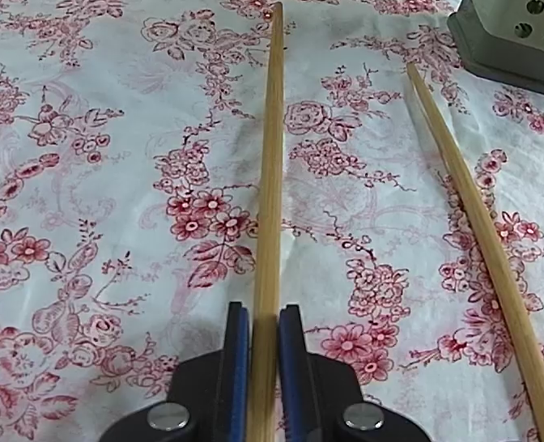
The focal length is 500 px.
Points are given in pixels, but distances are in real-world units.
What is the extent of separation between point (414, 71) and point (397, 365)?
0.417ft

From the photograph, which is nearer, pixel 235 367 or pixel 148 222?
pixel 235 367

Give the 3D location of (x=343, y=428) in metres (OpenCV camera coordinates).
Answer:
(0.012, 0.034, 0.077)

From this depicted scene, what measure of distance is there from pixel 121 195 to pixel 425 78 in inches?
5.33

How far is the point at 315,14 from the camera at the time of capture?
216 millimetres

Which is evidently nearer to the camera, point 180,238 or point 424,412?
point 424,412

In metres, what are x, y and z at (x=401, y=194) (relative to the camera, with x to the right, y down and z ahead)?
(0.042, -0.008, 0.158)

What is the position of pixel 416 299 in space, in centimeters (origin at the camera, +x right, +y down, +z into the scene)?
(4.0, 2.2, 13.5)

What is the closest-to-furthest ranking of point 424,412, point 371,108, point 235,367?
point 235,367 → point 424,412 → point 371,108

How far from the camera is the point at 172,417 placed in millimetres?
77

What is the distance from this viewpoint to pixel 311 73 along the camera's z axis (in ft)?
0.618

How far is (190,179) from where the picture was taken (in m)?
0.148

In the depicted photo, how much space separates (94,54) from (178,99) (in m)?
0.044

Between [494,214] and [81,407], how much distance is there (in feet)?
0.456

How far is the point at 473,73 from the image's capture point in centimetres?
21.1

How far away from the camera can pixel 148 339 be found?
0.382 ft

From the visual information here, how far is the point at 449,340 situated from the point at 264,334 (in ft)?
0.169

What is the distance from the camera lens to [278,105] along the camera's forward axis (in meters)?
0.172

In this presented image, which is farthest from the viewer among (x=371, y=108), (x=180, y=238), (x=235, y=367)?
(x=371, y=108)

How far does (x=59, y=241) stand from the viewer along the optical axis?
0.419ft

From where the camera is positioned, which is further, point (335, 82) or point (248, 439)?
point (335, 82)

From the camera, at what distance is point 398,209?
15.4 centimetres

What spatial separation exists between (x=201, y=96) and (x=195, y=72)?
0.56 inches
